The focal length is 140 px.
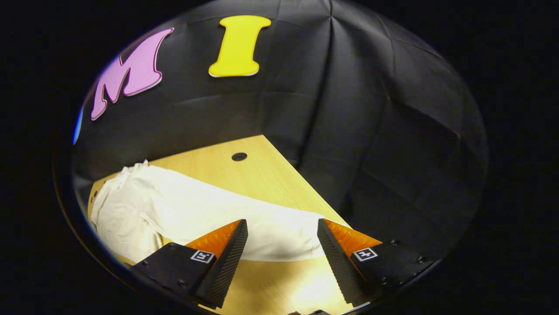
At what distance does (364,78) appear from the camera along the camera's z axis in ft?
1.160

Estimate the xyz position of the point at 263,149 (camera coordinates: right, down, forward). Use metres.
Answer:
(-0.062, -0.049, 0.510)

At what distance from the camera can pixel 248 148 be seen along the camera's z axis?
509mm

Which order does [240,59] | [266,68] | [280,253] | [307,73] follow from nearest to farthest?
1. [280,253]
2. [240,59]
3. [266,68]
4. [307,73]

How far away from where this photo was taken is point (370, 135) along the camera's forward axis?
44.7 cm

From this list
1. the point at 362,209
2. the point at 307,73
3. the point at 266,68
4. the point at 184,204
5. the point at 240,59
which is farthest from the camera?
the point at 362,209

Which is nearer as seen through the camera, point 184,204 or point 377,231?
point 184,204

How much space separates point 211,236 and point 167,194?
1.054 ft

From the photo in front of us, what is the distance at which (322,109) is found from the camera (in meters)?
0.511

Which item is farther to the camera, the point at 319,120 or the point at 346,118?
the point at 319,120

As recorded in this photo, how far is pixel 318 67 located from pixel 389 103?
0.316 m

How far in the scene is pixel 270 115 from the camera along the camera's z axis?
0.554 m

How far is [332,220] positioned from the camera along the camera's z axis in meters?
0.266

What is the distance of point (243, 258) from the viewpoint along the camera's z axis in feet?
0.613

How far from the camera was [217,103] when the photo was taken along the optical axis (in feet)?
1.350

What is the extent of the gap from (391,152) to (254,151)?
0.510 m

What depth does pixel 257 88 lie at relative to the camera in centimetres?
43.9

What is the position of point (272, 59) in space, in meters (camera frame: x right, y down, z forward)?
(-0.026, -0.402, 0.365)

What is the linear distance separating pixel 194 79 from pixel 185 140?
0.260 meters

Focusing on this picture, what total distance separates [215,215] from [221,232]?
7.42 inches

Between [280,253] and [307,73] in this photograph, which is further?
[307,73]

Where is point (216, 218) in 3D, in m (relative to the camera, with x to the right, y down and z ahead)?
(-0.139, 0.141, 0.258)

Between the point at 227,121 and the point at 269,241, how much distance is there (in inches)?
18.32
